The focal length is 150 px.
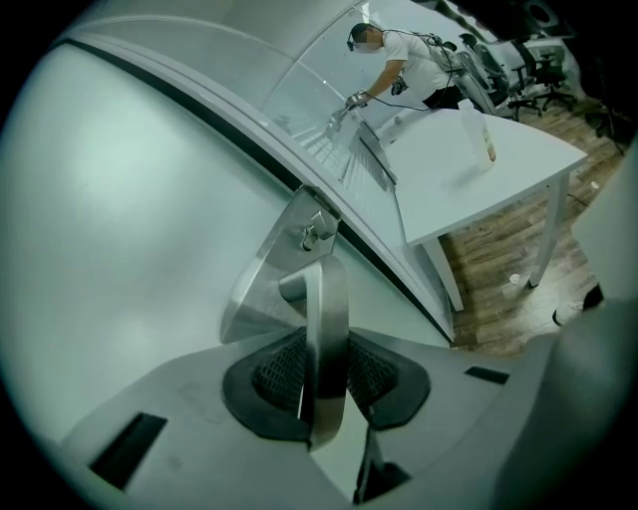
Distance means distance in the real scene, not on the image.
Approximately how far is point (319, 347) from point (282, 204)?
0.532 ft

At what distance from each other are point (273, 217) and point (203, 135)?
14.2 cm

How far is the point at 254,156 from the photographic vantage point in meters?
0.165

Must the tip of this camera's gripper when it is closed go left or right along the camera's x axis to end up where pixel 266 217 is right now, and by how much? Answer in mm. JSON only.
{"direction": "left", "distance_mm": 70}

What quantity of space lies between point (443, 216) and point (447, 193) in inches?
3.76

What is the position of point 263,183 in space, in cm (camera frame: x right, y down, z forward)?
(-7.2, -8.7, 17.1)

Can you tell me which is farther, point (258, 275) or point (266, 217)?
point (266, 217)

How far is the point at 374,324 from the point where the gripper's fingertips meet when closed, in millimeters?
176

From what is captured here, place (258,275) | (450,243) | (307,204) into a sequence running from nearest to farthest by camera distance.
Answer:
(258,275) < (307,204) < (450,243)

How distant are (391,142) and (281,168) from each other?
3.889 feet

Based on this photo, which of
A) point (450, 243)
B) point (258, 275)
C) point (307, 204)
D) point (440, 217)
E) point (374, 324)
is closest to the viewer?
point (258, 275)

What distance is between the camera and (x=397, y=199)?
52.7cm

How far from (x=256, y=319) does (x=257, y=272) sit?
39 mm

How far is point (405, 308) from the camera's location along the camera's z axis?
34.5cm

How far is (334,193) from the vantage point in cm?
20.5

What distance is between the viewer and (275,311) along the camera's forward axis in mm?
120

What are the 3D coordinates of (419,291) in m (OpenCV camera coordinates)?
(0.255, 0.099, 0.349)

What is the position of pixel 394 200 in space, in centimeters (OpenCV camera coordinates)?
(26.8, -19.6, 50.9)

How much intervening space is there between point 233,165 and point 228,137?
4.7cm

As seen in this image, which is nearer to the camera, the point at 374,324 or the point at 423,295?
the point at 374,324

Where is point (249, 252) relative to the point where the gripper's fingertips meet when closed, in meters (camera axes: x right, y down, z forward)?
(-0.075, -0.054, 0.022)

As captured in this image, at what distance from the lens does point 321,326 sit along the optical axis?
0.083 meters

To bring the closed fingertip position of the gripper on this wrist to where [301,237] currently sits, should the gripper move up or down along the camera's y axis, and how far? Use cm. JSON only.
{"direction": "up", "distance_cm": 6.9}

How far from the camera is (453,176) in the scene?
0.363 metres

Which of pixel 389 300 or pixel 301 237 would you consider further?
pixel 389 300

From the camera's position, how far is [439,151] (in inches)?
18.38

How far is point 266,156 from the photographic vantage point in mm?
163
